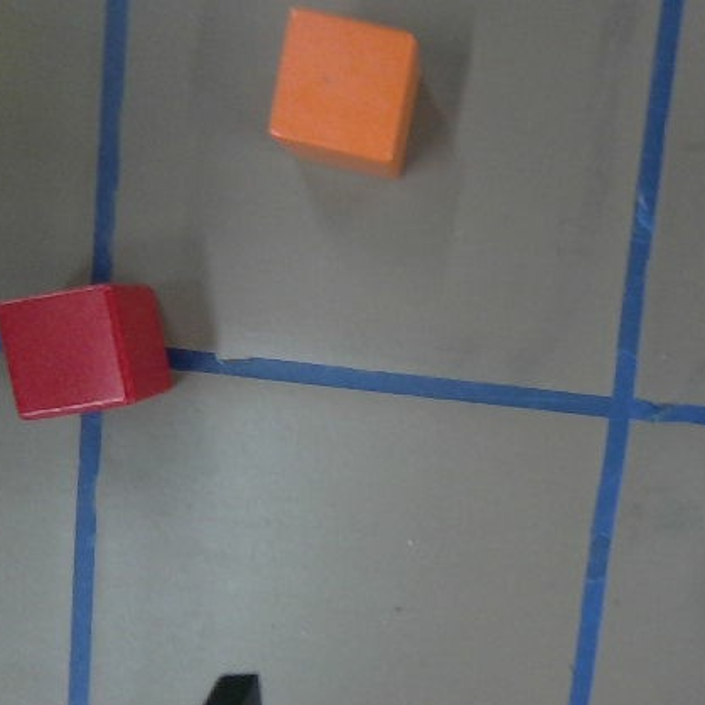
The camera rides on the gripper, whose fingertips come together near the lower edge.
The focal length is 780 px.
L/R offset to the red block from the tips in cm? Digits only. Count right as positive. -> -15.4
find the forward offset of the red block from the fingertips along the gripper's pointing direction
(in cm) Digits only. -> 16.1
